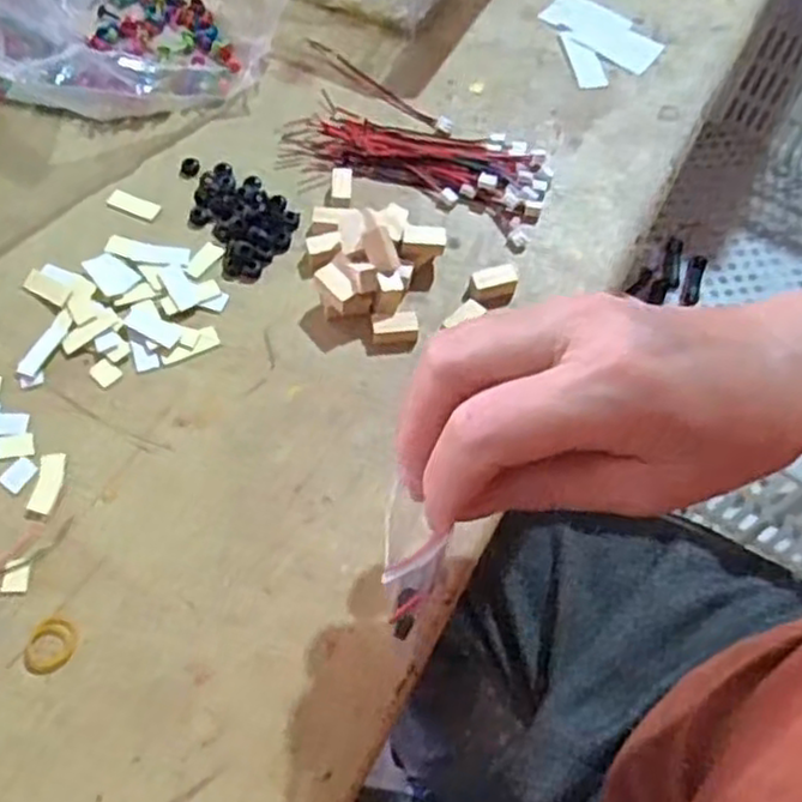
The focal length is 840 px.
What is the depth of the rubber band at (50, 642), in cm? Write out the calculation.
Edge pixels: (49, 617), (49, 674)
Real size ≈ 2.2 cm
Size in pixels = 674 - 617 = 57 px
Depth = focal length · real size / size in pixels = 840 · 2.2 / 57 = 32.4 cm
